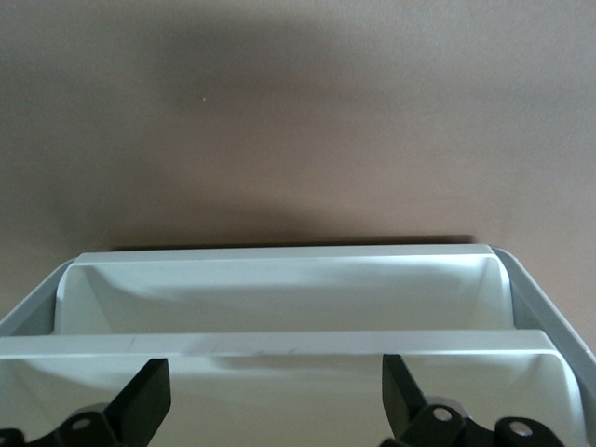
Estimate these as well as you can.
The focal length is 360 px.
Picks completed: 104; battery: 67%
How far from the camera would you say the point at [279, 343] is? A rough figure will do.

Roughly 159 mm.

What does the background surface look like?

A plain brownish-grey surface.

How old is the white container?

Can't tell from the photo.

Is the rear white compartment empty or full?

The rear white compartment looks empty.

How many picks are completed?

104 picks.

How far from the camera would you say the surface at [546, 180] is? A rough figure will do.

Roughly 200 mm.

